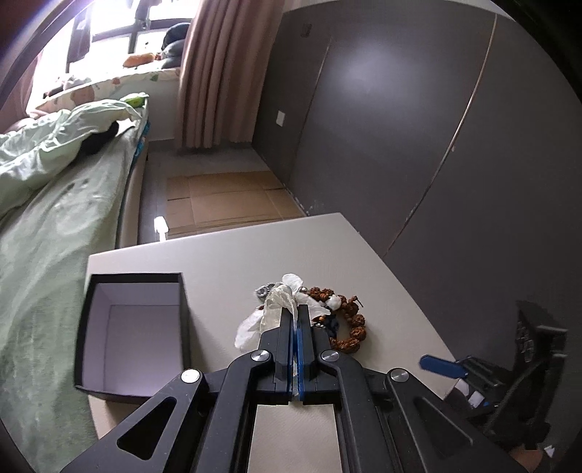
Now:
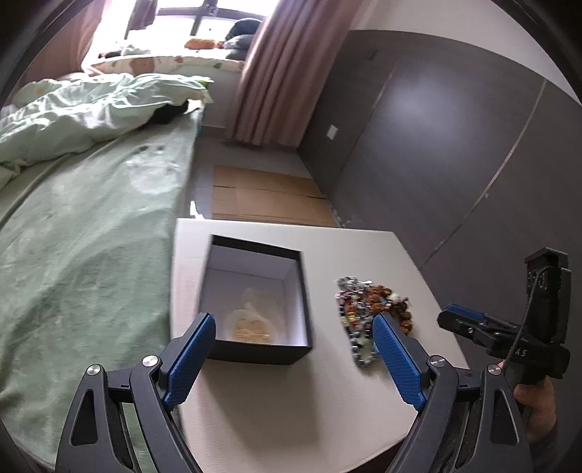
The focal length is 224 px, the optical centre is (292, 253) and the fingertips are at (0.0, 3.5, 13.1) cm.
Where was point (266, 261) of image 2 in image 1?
[153, 289]
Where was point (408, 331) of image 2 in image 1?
[359, 341]
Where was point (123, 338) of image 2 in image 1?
[52, 386]
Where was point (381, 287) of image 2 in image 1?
[317, 290]
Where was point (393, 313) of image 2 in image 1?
[336, 322]
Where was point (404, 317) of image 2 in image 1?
[353, 324]
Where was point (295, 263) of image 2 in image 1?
[179, 286]
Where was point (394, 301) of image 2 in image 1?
[334, 306]
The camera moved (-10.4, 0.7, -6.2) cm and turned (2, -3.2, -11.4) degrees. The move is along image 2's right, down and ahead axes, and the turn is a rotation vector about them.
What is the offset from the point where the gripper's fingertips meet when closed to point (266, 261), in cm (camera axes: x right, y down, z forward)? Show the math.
Same point in image 1: (153, 289)
Lens distortion: too large to triangulate
Estimated depth: about 25.9 cm
Right of the camera = (x - centre x) * depth / focal length = (266 - 292) * 25.9 / 224 = -3.0 cm
Down from the camera = (y - centre y) * depth / focal length = (261 - 253) * 25.9 / 224 = 0.9 cm
Offset = (right, down, depth) - fingertips = (-3.0, 0.9, 25.9) - (0.0, 3.5, 13.1) = (-3.0, -2.6, 12.8) cm
If I closed now, would that point be between the fingertips? no
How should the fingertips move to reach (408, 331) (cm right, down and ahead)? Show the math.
Same point in image 1: (359, 341)
Lens distortion: too large to triangulate
Estimated depth: about 29.3 cm
Right of the camera: about 17.6 cm
Down from the camera: about 11.9 cm
Offset = (right, down, depth) - fingertips = (17.6, 11.9, 29.3) - (0.0, 3.5, 13.1) = (17.6, 8.4, 16.2) cm
If I closed now, would that point be between the fingertips? no
